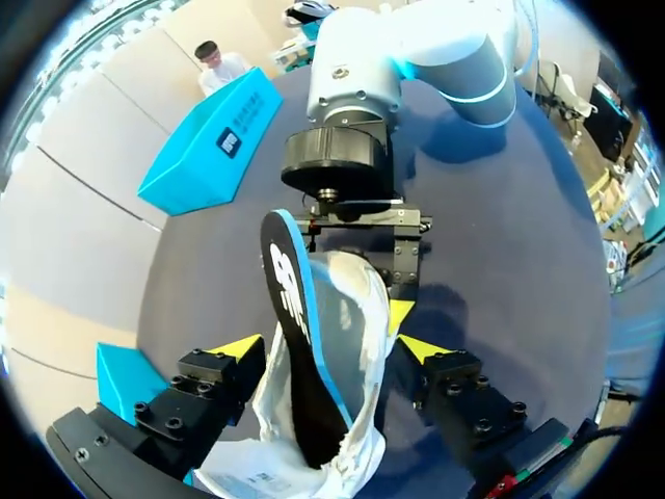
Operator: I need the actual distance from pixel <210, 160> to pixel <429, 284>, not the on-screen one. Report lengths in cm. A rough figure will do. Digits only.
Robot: 41
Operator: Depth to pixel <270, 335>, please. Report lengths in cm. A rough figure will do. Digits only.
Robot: 26
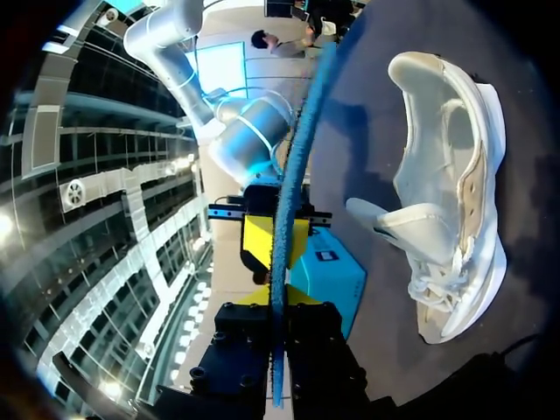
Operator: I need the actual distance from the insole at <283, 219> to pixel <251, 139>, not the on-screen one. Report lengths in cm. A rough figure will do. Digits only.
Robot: 29
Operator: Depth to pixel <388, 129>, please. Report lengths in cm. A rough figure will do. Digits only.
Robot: 27
